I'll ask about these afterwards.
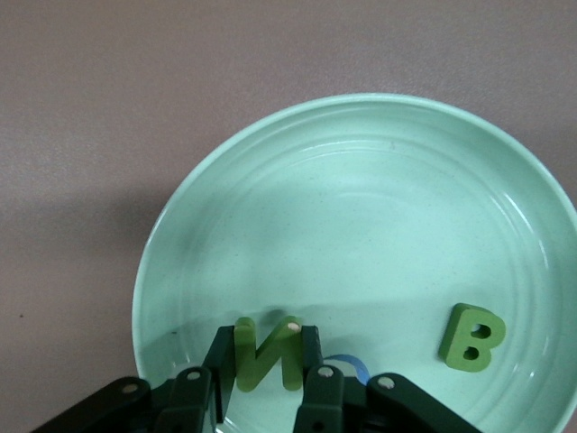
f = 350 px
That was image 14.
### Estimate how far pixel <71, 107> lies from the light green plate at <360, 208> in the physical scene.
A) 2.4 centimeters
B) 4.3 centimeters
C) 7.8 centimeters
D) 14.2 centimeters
D

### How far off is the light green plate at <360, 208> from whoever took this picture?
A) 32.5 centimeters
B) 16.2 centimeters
B

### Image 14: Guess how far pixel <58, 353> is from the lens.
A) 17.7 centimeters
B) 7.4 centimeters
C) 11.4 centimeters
A

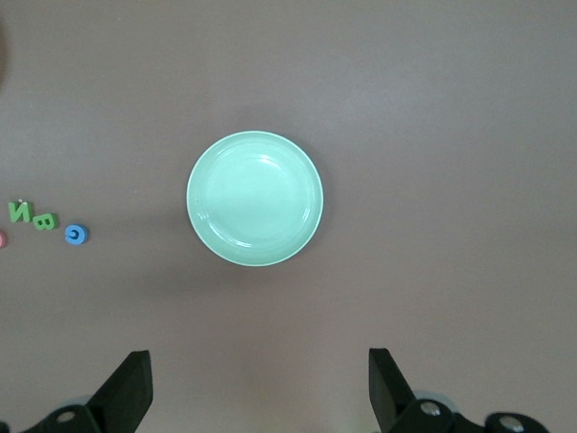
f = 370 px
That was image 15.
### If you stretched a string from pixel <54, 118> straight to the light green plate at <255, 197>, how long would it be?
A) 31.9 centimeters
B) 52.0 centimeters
A

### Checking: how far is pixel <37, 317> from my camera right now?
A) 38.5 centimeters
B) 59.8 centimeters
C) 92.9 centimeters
B

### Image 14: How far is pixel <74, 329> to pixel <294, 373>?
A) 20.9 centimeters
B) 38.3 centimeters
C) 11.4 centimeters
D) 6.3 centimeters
C

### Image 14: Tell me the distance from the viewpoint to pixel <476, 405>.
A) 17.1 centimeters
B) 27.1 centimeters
A

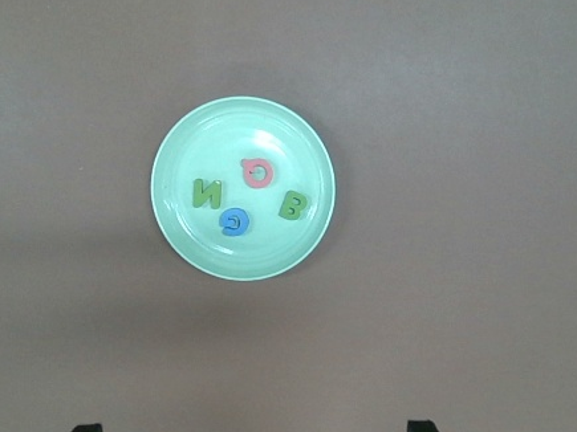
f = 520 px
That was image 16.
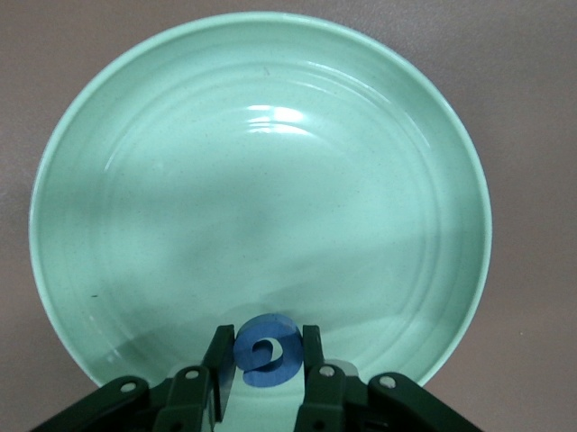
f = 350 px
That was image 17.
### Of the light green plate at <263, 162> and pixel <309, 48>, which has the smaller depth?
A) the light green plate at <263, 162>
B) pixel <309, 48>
B

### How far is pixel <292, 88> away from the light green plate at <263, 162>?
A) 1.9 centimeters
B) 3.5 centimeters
B

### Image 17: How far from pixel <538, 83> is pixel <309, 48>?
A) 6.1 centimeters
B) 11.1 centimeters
B

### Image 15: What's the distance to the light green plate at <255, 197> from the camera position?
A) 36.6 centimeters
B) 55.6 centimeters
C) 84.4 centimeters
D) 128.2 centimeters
B

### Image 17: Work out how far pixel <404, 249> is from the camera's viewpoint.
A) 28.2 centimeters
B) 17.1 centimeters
B

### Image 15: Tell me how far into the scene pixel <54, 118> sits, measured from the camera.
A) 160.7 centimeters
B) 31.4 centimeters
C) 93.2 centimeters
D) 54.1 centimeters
D

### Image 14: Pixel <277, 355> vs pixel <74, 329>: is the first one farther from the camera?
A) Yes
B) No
B

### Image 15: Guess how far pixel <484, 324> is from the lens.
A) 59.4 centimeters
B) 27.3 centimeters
A

